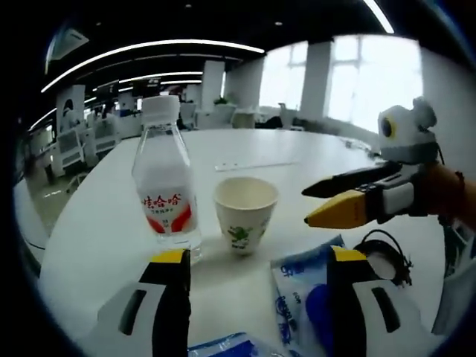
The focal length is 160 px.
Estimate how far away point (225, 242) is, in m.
0.205
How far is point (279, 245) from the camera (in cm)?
20.9
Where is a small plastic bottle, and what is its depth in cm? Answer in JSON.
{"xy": [162, 169], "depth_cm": 10.2}
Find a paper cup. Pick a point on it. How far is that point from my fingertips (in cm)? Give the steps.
Where the fingertips would meet: pixel (250, 244), depth ≈ 12.4 cm
Paper cup: pixel (245, 200), depth ≈ 19.4 cm
Ahead = object depth - fingertip depth = 19.4 - 12.4 = 7.0 cm
Right of the fingertips ≈ -0.7 cm
Down from the fingertips ≈ -2.9 cm
Distance = sqrt(ahead^2 + right^2 + down^2) = sqrt(7.0^2 + (-0.7)^2 + (-2.9)^2) = 7.6 cm
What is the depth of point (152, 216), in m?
0.111
